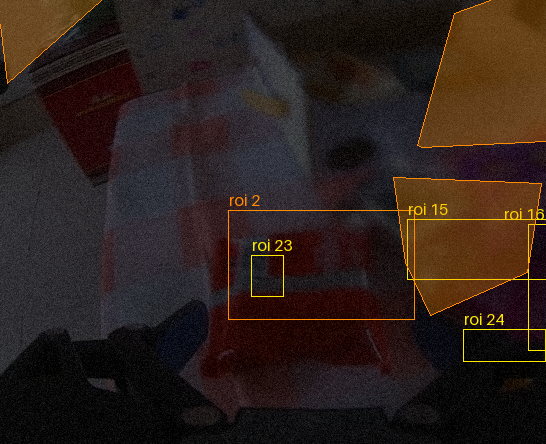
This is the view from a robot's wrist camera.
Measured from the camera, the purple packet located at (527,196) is 19.5 centimetres away.
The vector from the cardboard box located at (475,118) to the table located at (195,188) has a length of 23.3 centimetres.
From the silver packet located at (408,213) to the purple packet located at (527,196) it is 8.2 centimetres.
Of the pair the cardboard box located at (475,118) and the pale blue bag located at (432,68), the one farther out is the pale blue bag.
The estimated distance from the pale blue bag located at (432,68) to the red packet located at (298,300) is 27.3 centimetres.
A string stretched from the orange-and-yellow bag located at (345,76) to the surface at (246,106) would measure 12.0 centimetres.
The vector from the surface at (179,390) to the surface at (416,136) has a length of 25.0 centimetres.
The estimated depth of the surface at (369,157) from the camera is 26.4 centimetres.
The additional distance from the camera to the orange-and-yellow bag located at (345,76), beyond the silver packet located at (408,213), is 4.7 centimetres.
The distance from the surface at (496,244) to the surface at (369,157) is 11.2 centimetres.
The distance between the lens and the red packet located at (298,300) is 19.8 centimetres.
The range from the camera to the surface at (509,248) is 19.1 centimetres.
